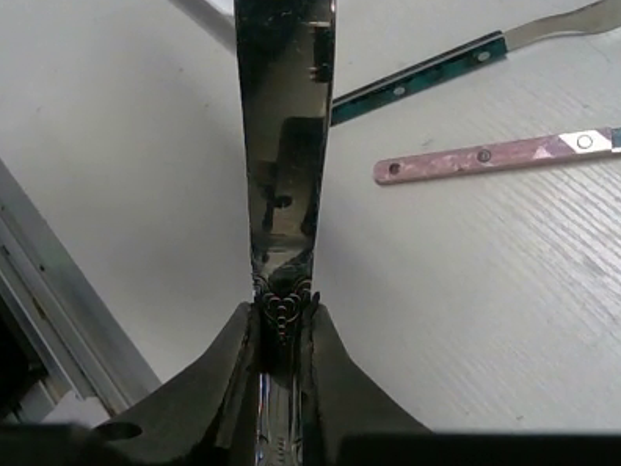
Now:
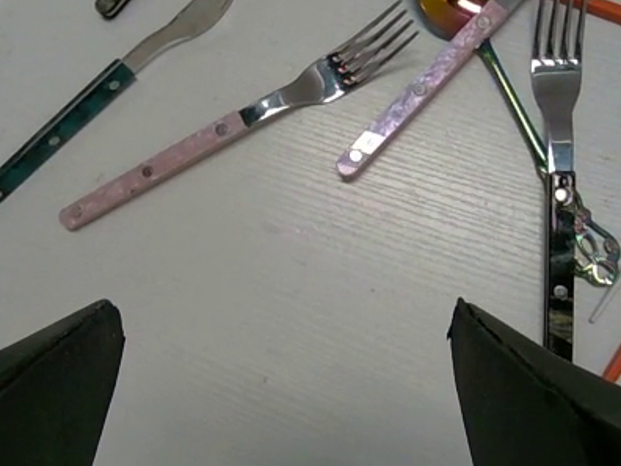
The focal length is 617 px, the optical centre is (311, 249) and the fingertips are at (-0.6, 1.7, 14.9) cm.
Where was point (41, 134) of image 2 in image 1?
[389, 80]
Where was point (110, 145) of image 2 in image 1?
[454, 114]
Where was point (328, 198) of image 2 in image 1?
out of view
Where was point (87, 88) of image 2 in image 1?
[454, 50]
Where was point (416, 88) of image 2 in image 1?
out of view
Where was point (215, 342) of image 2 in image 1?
[481, 358]
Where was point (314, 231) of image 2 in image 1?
out of view
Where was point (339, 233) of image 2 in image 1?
out of view
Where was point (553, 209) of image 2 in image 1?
out of view
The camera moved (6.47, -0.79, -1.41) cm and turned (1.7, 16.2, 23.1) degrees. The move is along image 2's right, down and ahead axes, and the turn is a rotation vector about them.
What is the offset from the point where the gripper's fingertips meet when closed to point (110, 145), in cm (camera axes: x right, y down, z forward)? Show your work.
Same point in image 1: (454, 114)
Lens distortion: small
Corrected for the turn = (454, 114) rotated by (-1.7, -16.2, -23.1) degrees = (222, 124)
Shift in x = 222 − 110 = 112 px
Pixels from centre = 222 − 311 = -89 px
Depth = (focal length × move right − pixels from centre × move ahead) ÷ shift = (617 × 6.47 − (-89) × (-1.41)) ÷ 112 = (3991.99 − 125.49) ÷ 112 = 3866.5 ÷ 112 = 34.5 cm
Right of the camera = (x − centre x) × depth ÷ focal length = (110 − 311) × 34.5 ÷ 617 = -11.2 cm
Down from the camera = (y − centre y) × depth ÷ focal length = (145 − 249) × 34.5 ÷ 617 = -5.8 cm
Offset = (right, down, depth) − fingertips = (-11.2, -5.8, 34.5) − (-0.6, 1.7, 14.9) = (-10.6, -7.5, 19.6) cm
Would the fingertips close on that exact spot? no
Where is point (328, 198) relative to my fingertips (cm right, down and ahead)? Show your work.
Same point in image 1: out of view, so can't triangulate
Estimated depth ≈ 32.2 cm
Right of the camera = (x − centre x) × depth ÷ focal length = (328 − 311) × 32.2 ÷ 617 = 0.9 cm
Down from the camera = (y − centre y) × depth ÷ focal length = (198 − 249) × 32.2 ÷ 617 = -2.7 cm
Offset = (right, down, depth) − fingertips = (0.9, -2.7, 32.2) − (-0.6, 1.7, 14.9) = (1.5, -4.4, 17.3) cm
Would the fingertips close on that exact spot? no
